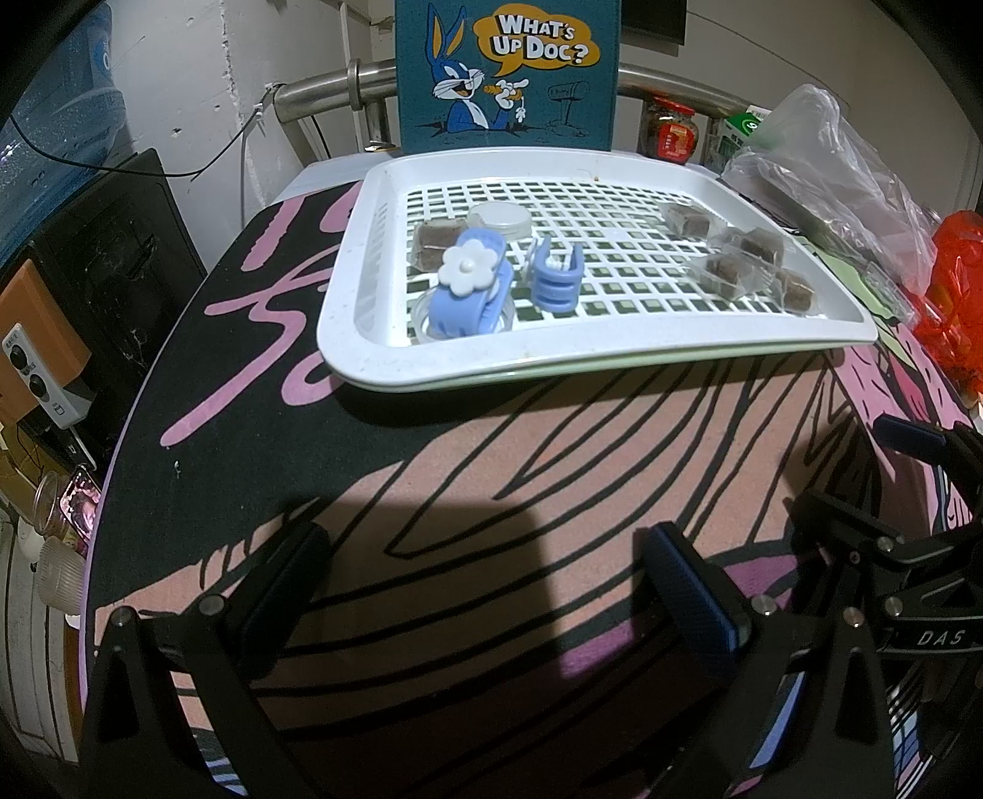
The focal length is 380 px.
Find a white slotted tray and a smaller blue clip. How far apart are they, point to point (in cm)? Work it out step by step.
White slotted tray: at (370, 345), depth: about 11.5 cm
Smaller blue clip: at (554, 287), depth: about 14.9 cm
Gap across the image: about 7.2 cm
Depth gap = 14.9 - 11.5 = 3.4 cm
Distance = sqrt(gap across the image^2 + depth gap^2) = sqrt(7.2^2 + 3.4^2) = 8.0 cm
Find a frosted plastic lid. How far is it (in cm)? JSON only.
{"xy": [510, 220], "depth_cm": 19.5}
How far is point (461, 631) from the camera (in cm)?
9.6
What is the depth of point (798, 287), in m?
0.162
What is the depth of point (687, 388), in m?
0.150
